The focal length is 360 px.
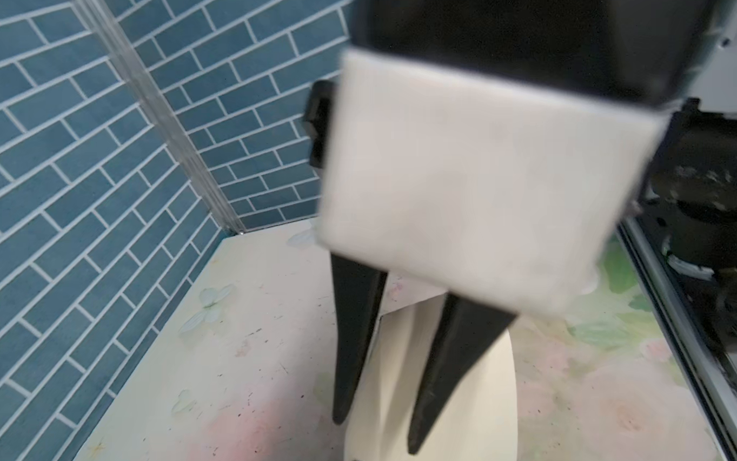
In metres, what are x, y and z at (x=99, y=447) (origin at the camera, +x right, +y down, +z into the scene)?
(-0.378, 0.283, 0.457)

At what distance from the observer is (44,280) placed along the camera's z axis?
491 mm

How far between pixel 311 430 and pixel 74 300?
1.419 ft

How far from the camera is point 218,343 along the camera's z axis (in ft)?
1.79

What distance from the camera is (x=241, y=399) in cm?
44.3

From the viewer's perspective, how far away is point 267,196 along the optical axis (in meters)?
0.82

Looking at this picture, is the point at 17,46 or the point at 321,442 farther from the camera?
the point at 17,46

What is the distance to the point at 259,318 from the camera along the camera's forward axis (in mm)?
555

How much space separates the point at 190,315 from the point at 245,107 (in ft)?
1.25

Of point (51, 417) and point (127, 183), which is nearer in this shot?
point (51, 417)

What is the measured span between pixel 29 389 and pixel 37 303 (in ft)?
0.36

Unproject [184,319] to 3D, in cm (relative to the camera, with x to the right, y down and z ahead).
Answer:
(-33.7, 15.2, 62.8)

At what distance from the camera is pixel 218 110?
721 millimetres

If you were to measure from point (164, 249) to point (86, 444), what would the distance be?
334 mm

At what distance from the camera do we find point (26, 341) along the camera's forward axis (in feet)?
1.50

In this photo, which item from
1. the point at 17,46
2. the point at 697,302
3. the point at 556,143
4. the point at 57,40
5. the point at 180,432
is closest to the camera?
the point at 556,143

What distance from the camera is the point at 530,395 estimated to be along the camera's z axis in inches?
13.31

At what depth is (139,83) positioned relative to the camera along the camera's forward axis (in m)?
0.69

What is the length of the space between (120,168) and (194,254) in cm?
20.9

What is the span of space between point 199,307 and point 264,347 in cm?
21.3

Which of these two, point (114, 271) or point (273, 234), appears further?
point (273, 234)

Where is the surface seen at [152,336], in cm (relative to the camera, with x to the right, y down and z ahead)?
(-40.3, 18.5, 63.4)

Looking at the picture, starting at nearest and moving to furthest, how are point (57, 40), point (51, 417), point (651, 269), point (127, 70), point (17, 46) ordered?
point (651, 269) → point (51, 417) → point (17, 46) → point (57, 40) → point (127, 70)
